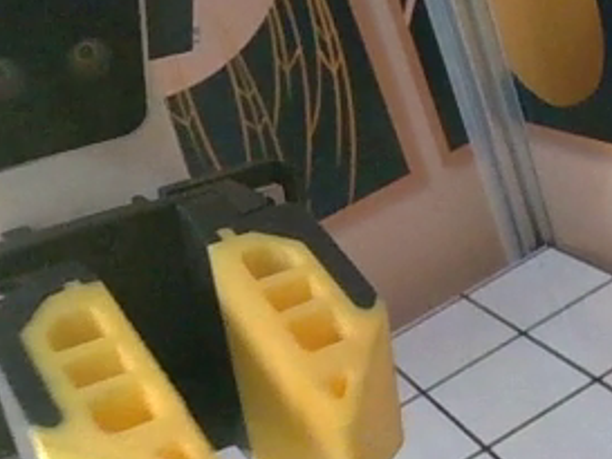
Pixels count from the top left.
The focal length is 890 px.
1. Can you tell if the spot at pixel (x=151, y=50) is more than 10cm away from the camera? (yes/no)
Yes
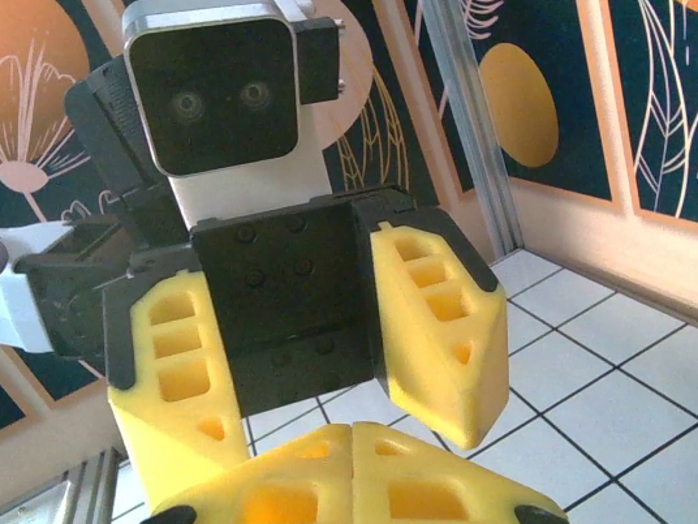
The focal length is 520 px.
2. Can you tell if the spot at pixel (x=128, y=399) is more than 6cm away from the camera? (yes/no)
Yes
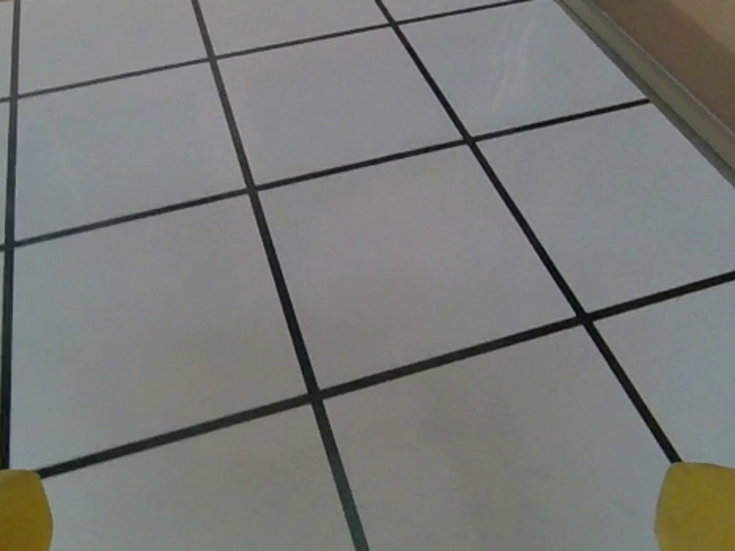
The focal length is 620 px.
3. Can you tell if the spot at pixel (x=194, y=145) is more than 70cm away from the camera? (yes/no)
No
